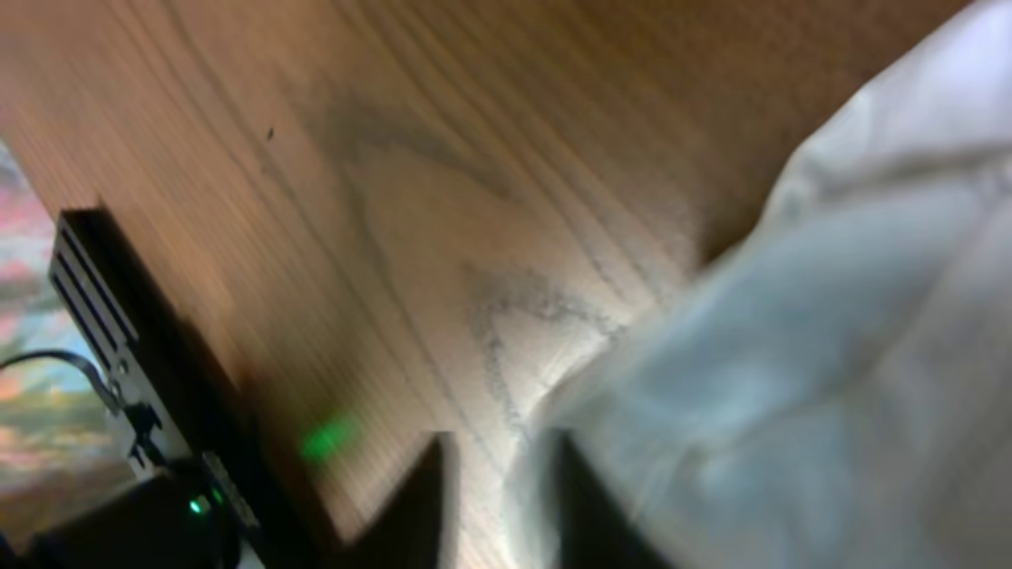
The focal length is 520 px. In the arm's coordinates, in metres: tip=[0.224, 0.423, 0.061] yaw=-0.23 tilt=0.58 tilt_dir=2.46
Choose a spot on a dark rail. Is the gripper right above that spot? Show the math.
Dark rail: pixel (117, 342)
Going straight down, the gripper lands at: (622, 360)
Gap right in the image: about -0.289 m
Gap up in the image: about -0.037 m (measured parallel to the ground, though from here the point appears above the landing spot)
Image right, in the arm's axes = (cos(yaw), sin(yaw)) = (cos(-0.23), sin(-0.23)) = (0.974, -0.228)
Image up, in the arm's axes = (-sin(yaw), cos(yaw)) = (0.228, 0.974)
Move = gap right * image right + gap up * image up = -0.289 * (0.974, -0.228) + (-0.037) * (0.228, 0.974) = (-0.290, 0.030) m
Goal = tip + move = (0.224, 0.423) + (-0.290, 0.030) = (-0.066, 0.453) m
Length of the move = sqrt((-0.290)^2 + 0.030^2) = 0.292 m
Lined up (within 0.02 m)? 0.292 >= 0.02, so no
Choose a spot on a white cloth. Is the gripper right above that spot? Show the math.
White cloth: pixel (837, 348)
Going straight down, the gripper lands at: (622, 360)
Gap right in the image: about 0.053 m
Gap up in the image: about 0.014 m
Image right, in the arm's axes = (cos(yaw), sin(yaw)) = (cos(-0.23), sin(-0.23)) = (0.974, -0.228)
Image up, in the arm's axes = (-sin(yaw), cos(yaw)) = (0.228, 0.974)
Move = gap right * image right + gap up * image up = 0.053 * (0.974, -0.228) + 0.014 * (0.228, 0.974) = (0.055, 0.002) m
Goal = tip + move = (0.224, 0.423) + (0.055, 0.002) = (0.279, 0.425) m
Length of the move = sqrt(0.055^2 + 0.002^2) = 0.055 m
Lined up (within 0.02 m)? 0.055 >= 0.02, so no
